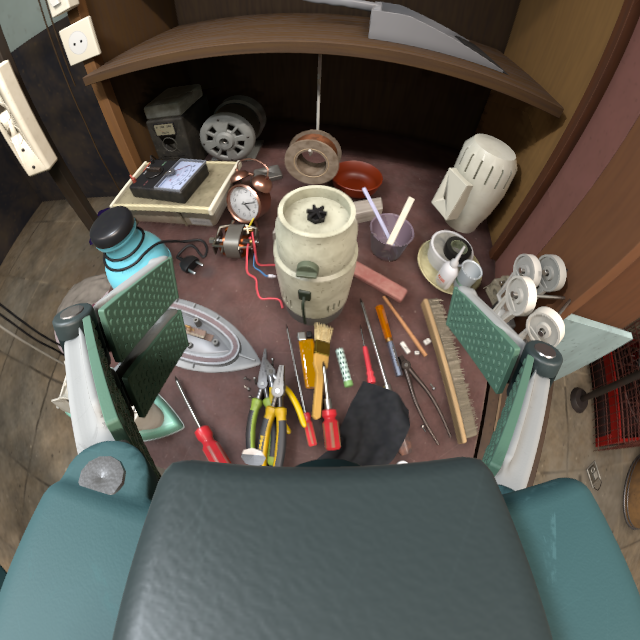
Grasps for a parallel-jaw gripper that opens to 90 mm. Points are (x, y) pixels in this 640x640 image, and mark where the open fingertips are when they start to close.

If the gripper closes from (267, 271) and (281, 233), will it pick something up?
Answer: No

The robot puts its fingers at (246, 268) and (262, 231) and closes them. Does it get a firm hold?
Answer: Yes

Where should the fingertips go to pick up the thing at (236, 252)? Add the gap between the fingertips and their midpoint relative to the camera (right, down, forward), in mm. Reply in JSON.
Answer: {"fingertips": [[223, 234], [261, 255]], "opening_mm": 90, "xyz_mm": [-133, -128, 500]}

